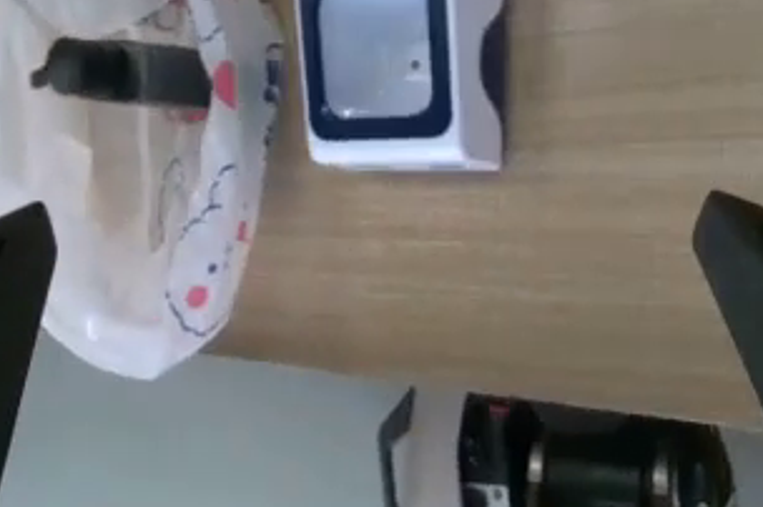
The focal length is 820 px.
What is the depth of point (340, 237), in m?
0.494
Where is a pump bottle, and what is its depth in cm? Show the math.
Position in the image: (121, 71)
Edges: (119, 101), (125, 41)
Apparent size = √((125 - 119)² + (101 - 41)²) = 60 px
Actual size ≈ 3.5 cm
Distance = focal length · actual size / apparent size = 820 · 3.5 / 60 = 47.8 cm
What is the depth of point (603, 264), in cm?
40.1
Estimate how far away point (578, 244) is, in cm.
40.7
